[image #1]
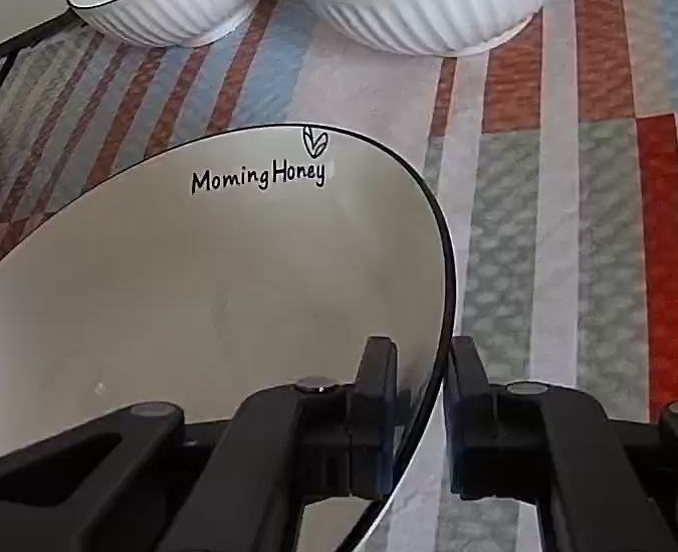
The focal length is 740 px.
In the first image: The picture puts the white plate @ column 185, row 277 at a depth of 22.2 cm.
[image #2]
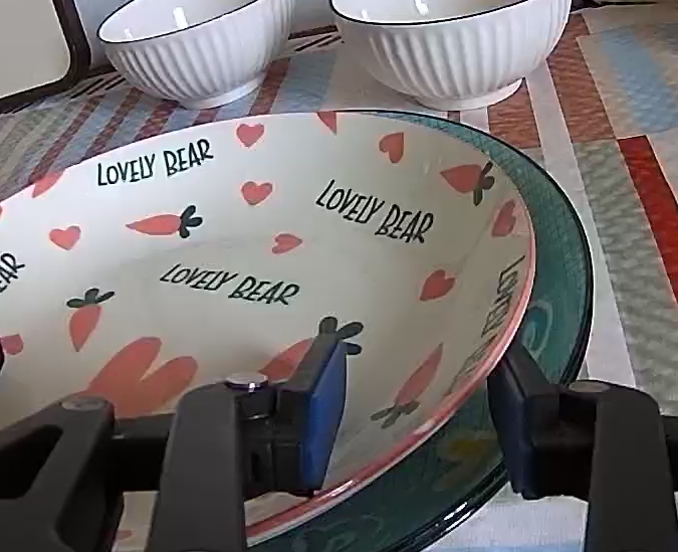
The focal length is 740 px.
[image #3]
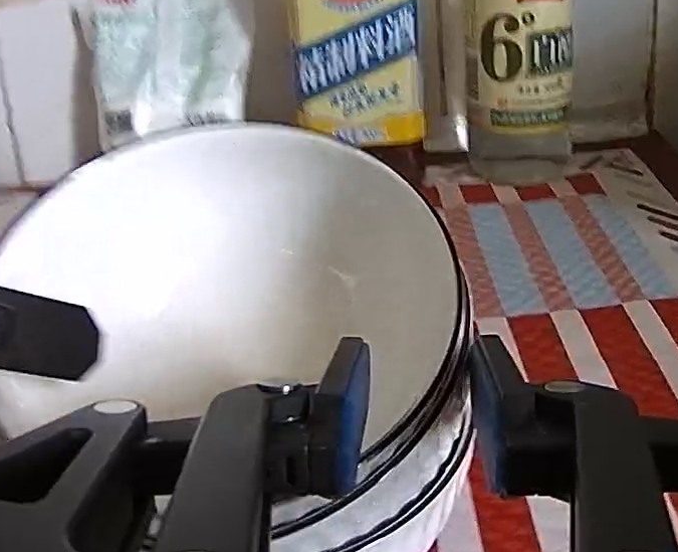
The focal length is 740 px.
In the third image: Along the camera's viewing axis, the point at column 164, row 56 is 43.9 cm out.
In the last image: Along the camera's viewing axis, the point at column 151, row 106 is 43.9 cm out.
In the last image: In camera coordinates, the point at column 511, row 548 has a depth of 22.0 cm.
